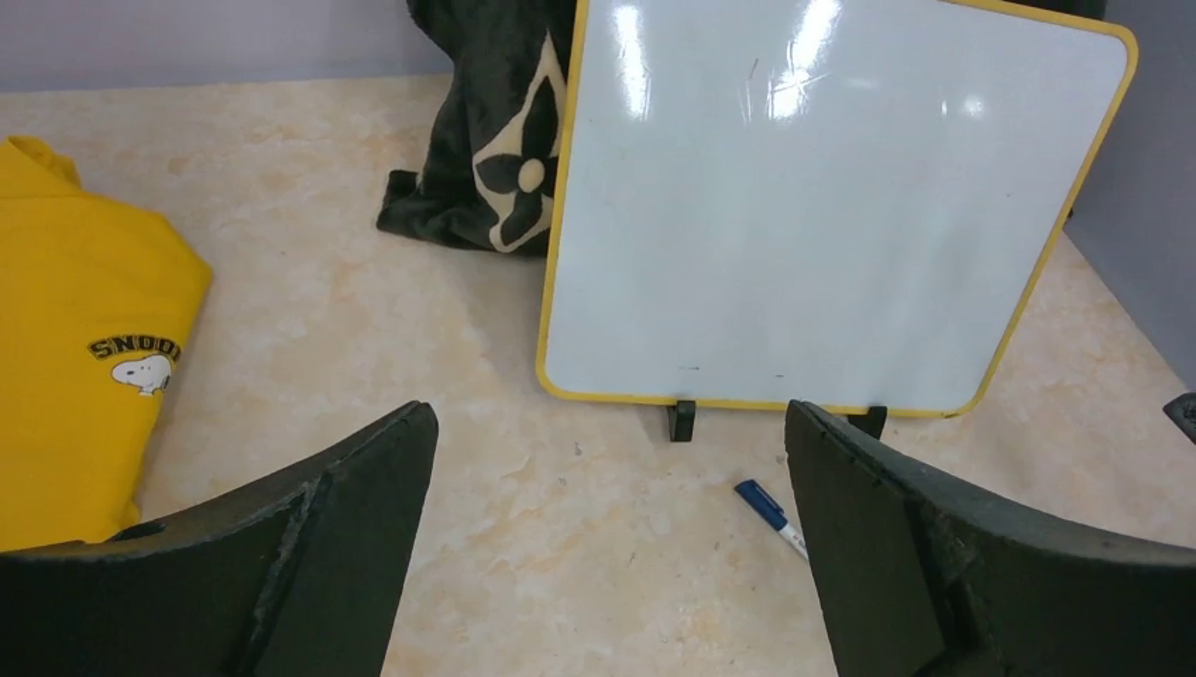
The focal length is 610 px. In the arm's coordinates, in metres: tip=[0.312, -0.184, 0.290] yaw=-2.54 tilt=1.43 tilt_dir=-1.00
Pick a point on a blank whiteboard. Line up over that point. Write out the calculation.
Blank whiteboard: pixel (828, 151)
Going straight down, the gripper lands at: (525, 597)
Offset right in the image ≈ 0.155 m
Offset up in the image ≈ 0.229 m
Image right, in the arm's axes = (cos(yaw), sin(yaw)) = (cos(-2.54), sin(-2.54)) = (-0.824, -0.566)
Image up, in the arm's axes = (-sin(yaw), cos(yaw)) = (0.566, -0.824)
Move = offset right × image right + offset up × image up = 0.155 × (-0.824, -0.566) + 0.229 × (0.566, -0.824) = (0.002, -0.276) m
Goal = tip + move = (0.312, -0.184) + (0.002, -0.276) = (0.314, -0.460) m
Distance to move = √(0.002² + (-0.276)²) = 0.276 m
Lined up already (within 0.02 m)? 0.276 ≥ 0.02, so no
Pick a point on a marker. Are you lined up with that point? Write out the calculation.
Marker: pixel (749, 490)
Going straight down, the gripper lands at: (525, 597)
Offset right in the image ≈ 0.153 m
Offset up in the image ≈ 0.074 m
Image right, in the arm's axes = (cos(yaw), sin(yaw)) = (cos(-2.54), sin(-2.54)) = (-0.824, -0.566)
Image up, in the arm's axes = (-sin(yaw), cos(yaw)) = (0.566, -0.824)
Move = offset right × image right + offset up × image up = 0.153 × (-0.824, -0.566) + 0.074 × (0.566, -0.824) = (-0.084, -0.148) m
Goal = tip + move = (0.312, -0.184) + (-0.084, -0.148) = (0.228, -0.332) m
Distance to move = √((-0.084)² + (-0.148)²) = 0.170 m
Lined up (within 0.02 m)? 0.170 ≥ 0.02, so no
